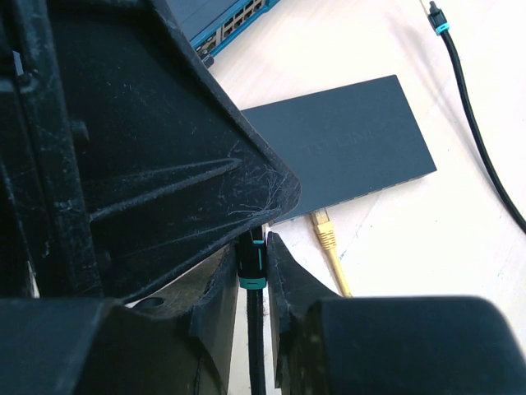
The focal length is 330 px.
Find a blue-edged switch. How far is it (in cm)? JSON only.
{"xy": [237, 16], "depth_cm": 28.6}
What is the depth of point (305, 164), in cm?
27.0
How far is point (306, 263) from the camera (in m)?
0.276
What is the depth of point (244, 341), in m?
0.254
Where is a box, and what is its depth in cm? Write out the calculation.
Location: (346, 139)
Opposite edges: (324, 91), (357, 196)
Apparent size = sqrt((357 - 324)^2 + (196 - 91)^2) = 110 px
Physical size: about 9.7 cm
Depth = focal length * physical size / apparent size = 330 * 9.7 / 110 = 29.1 cm
